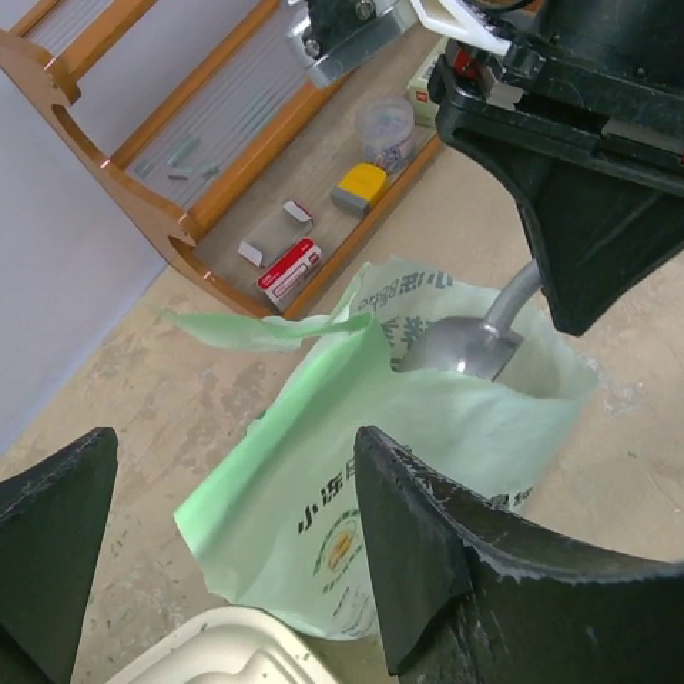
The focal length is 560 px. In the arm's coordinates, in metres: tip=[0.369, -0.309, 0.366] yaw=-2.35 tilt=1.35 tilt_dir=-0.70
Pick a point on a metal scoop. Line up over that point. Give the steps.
Metal scoop: at (478, 348)
Spot straight below the gripper: (410, 578)
Gap right in the picture ≈ 0.071 m
Gap up in the picture ≈ 0.069 m
Picture right, in the arm's axes = (cos(yaw), sin(yaw)) = (cos(-2.35), sin(-2.35)) = (-0.703, -0.711)
Picture up, in the arm's axes = (-sin(yaw), cos(yaw)) = (0.711, -0.703)
Move = gap right × picture right + gap up × picture up = 0.071 × (-0.703, -0.711) + 0.069 × (0.711, -0.703) = (-0.001, -0.099) m
Goal = tip + move = (0.369, -0.309) + (-0.001, -0.099) = (0.368, -0.408) m
Distance to move = √((-0.001)² + (-0.099)²) = 0.099 m
Lined up already (within 0.02 m)? 0.099 ≥ 0.02, so no
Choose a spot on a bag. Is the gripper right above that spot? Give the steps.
Bag: at (483, 421)
Spot straight below the gripper: (410, 578)
Gap right in the picture ≈ 0.067 m
Gap up in the picture ≈ 0.037 m
Picture right, in the arm's axes = (cos(yaw), sin(yaw)) = (cos(-2.35), sin(-2.35)) = (-0.703, -0.711)
Picture up, in the arm's axes = (-sin(yaw), cos(yaw)) = (0.711, -0.703)
Move = gap right × picture right + gap up × picture up = 0.067 × (-0.703, -0.711) + 0.037 × (0.711, -0.703) = (-0.021, -0.074) m
Goal = tip + move = (0.369, -0.309) + (-0.021, -0.074) = (0.348, -0.383) m
Distance to move = √((-0.021)² + (-0.074)²) = 0.077 m
Lined up (within 0.02 m)? 0.077 ≥ 0.02, so no
